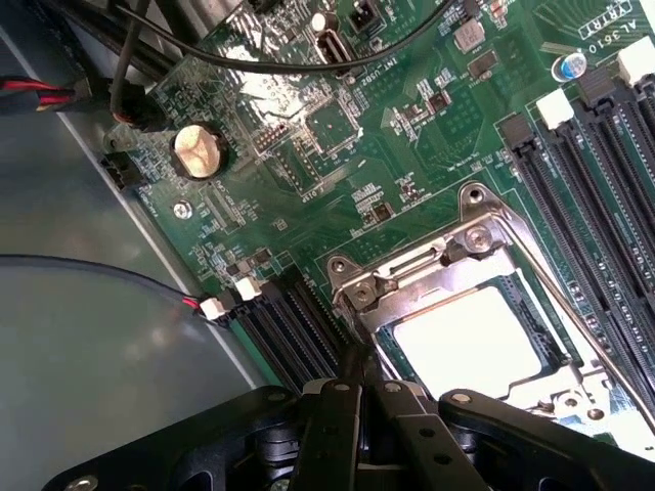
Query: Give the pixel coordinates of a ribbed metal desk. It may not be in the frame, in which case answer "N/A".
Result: N/A
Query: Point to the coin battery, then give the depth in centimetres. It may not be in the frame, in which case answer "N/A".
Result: (197, 146), 15.4 centimetres
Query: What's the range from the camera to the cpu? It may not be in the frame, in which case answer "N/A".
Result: 14.7 centimetres
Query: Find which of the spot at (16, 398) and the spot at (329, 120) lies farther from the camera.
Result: the spot at (329, 120)
